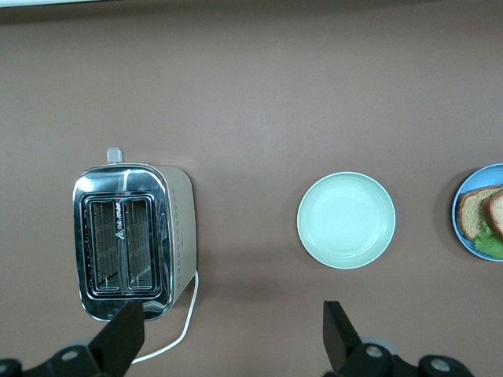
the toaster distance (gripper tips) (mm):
369
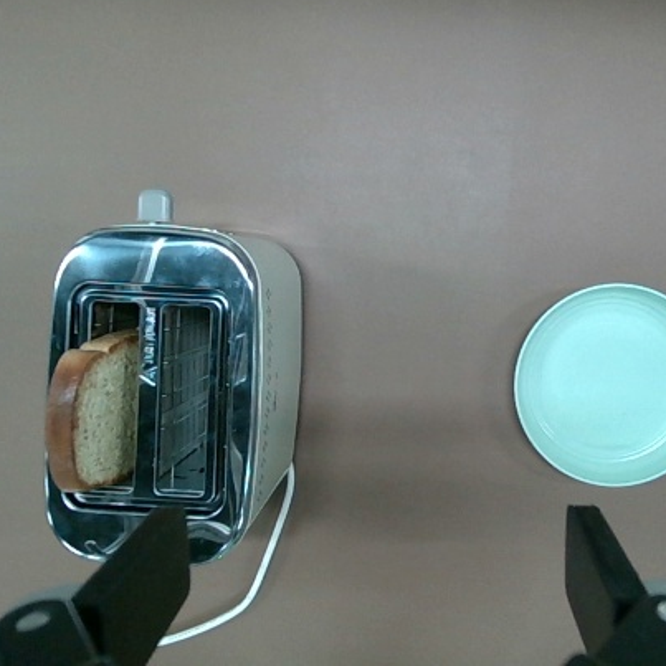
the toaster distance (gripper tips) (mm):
331
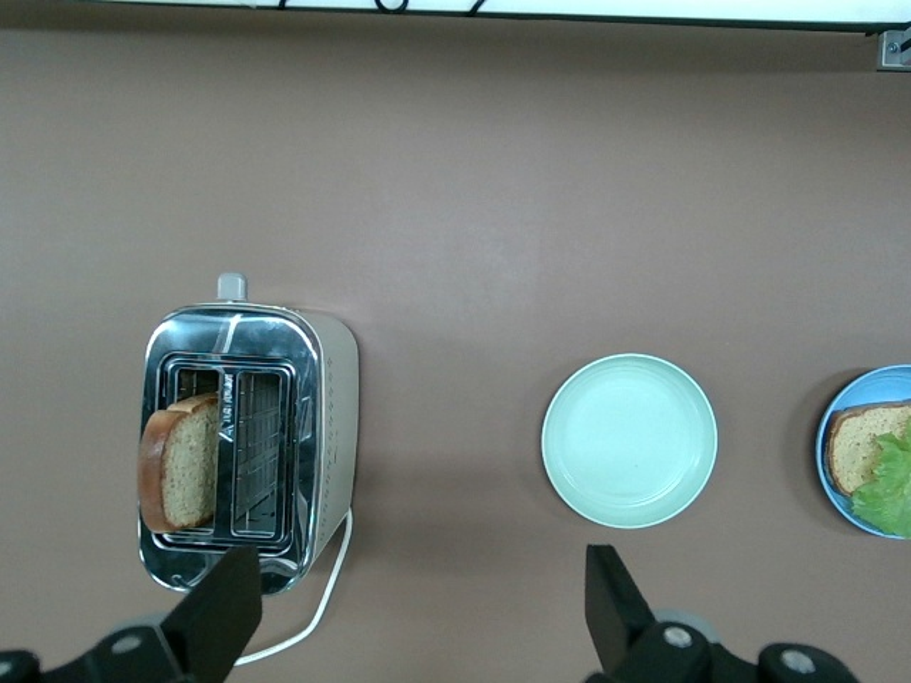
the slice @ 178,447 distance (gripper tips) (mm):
342
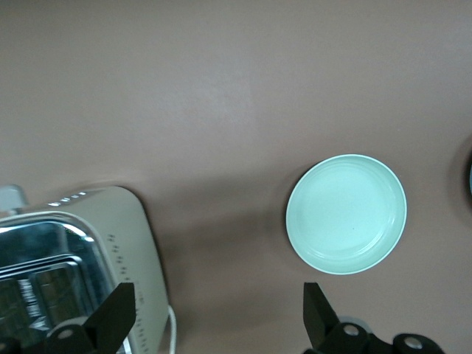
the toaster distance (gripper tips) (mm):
187
